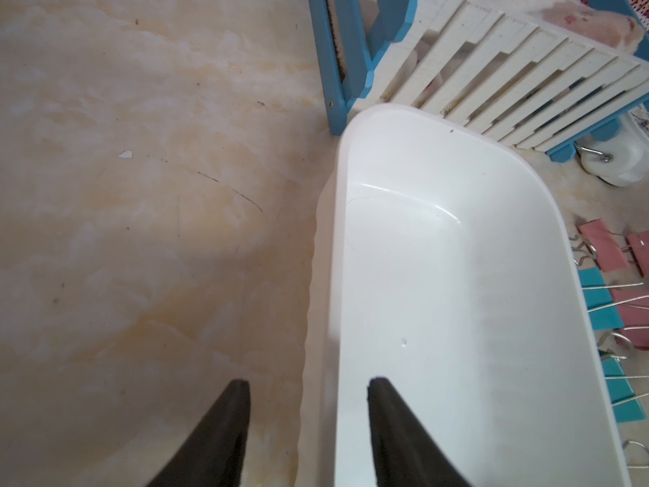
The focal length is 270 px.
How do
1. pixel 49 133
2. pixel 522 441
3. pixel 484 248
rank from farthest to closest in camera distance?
pixel 484 248 > pixel 522 441 > pixel 49 133

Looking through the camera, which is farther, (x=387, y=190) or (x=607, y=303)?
(x=607, y=303)

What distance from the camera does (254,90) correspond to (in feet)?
0.678

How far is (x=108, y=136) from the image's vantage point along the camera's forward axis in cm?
15.5

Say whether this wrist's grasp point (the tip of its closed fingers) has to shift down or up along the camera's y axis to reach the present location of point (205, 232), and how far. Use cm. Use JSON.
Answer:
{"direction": "up", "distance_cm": 5.6}

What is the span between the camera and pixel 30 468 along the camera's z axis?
0.348ft

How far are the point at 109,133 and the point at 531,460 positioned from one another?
0.318 m

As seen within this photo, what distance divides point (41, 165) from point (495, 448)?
32.1cm

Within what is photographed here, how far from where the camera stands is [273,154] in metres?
0.197

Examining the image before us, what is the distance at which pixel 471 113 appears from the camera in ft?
0.846

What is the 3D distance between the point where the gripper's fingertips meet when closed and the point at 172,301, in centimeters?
9.3

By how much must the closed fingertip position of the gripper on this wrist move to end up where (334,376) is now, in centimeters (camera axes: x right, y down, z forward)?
(1.1, -0.3, 0.7)

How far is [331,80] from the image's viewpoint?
220 mm

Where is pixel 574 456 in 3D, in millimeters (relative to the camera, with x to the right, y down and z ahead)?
(136, 109, 161)

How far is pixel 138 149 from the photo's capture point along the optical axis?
0.525 ft

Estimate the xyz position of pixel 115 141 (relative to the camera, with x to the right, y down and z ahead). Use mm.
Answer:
(-128, -59, 156)

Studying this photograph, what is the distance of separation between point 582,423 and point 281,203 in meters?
0.209

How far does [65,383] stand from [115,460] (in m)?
0.040

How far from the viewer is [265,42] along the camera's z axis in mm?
225

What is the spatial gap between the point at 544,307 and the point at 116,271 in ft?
0.853

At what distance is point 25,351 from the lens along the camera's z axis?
115 millimetres

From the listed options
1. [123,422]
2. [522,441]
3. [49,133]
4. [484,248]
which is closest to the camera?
[123,422]

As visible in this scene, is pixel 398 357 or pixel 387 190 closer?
pixel 398 357

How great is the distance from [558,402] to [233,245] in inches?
8.36

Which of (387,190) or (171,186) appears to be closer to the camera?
(171,186)

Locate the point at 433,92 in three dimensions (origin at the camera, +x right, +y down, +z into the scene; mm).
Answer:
(85, -113, 223)

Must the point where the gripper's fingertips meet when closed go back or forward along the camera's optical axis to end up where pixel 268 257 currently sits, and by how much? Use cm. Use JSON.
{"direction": "forward", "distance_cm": 7.8}
